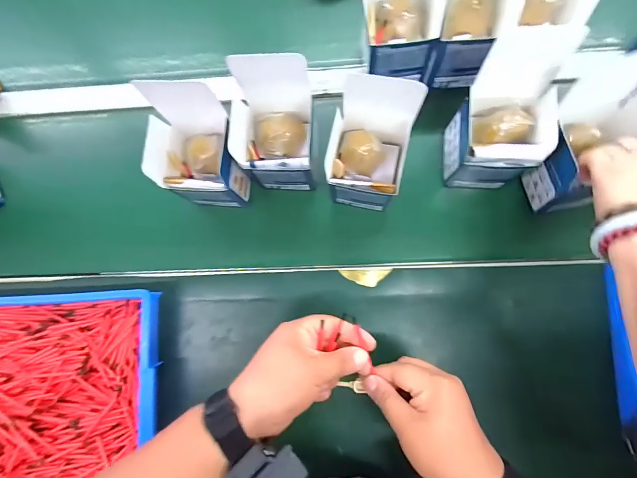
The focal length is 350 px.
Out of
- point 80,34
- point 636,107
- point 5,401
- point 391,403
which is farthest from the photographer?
point 80,34

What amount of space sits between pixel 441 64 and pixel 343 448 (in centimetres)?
51.6

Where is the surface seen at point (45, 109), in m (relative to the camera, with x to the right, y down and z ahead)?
(-0.462, -0.219, 0.586)

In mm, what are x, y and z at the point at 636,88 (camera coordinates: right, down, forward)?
(325, -154, 354)

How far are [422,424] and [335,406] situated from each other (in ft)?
0.64

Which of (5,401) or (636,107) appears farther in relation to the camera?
(5,401)

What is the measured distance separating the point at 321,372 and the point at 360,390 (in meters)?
0.07

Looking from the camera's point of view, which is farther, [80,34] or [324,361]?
[80,34]

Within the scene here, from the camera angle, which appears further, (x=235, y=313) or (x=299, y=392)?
(x=235, y=313)

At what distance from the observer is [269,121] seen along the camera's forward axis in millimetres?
428

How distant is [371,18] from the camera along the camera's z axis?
434 mm

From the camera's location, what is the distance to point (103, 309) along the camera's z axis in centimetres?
46.8

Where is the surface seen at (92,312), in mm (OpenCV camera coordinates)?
(-309, 100, 473)

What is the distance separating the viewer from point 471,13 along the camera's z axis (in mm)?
429

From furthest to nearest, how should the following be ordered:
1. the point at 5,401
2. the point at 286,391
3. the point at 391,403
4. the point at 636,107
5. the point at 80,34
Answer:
the point at 80,34 > the point at 5,401 > the point at 636,107 > the point at 391,403 > the point at 286,391

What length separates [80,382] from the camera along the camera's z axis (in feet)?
1.49

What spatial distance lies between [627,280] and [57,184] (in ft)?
2.39

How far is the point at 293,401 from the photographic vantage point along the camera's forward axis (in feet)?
0.96

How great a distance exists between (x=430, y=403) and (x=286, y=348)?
137 millimetres

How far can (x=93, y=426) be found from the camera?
0.45m

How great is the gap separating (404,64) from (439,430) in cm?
42.0

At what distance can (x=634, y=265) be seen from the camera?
27.6 centimetres

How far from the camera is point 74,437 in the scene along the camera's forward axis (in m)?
0.45
